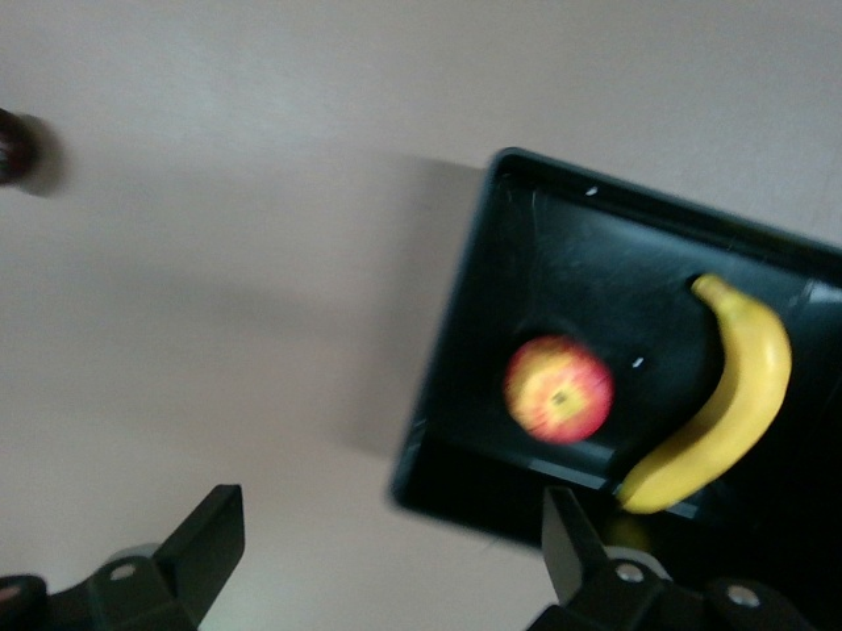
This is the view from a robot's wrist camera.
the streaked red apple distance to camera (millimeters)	343
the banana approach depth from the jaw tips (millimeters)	197
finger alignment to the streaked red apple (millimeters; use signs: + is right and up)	99, 4
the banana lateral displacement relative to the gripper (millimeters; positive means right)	238
